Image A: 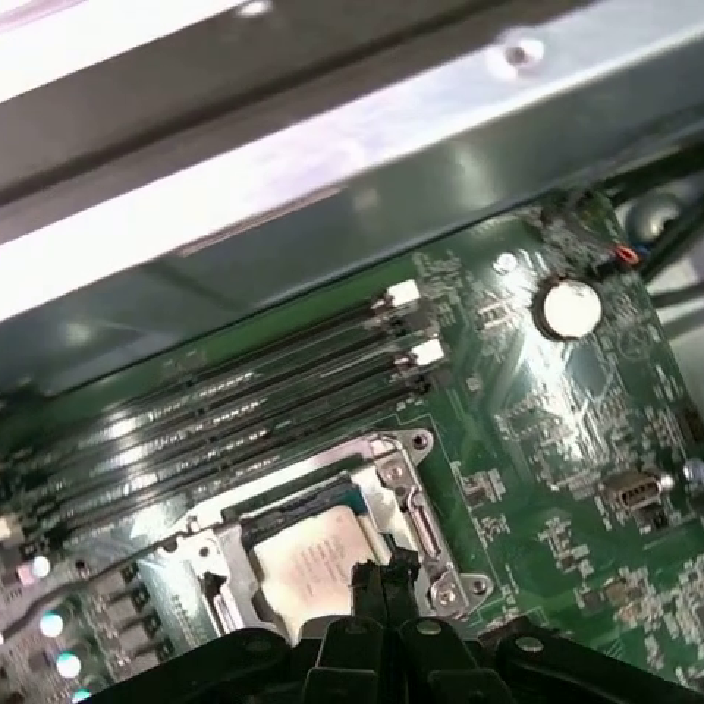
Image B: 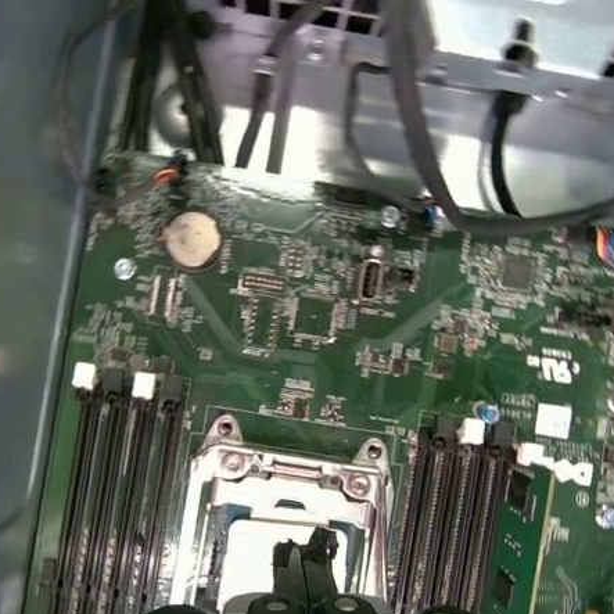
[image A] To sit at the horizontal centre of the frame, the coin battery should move left.
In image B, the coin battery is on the left.
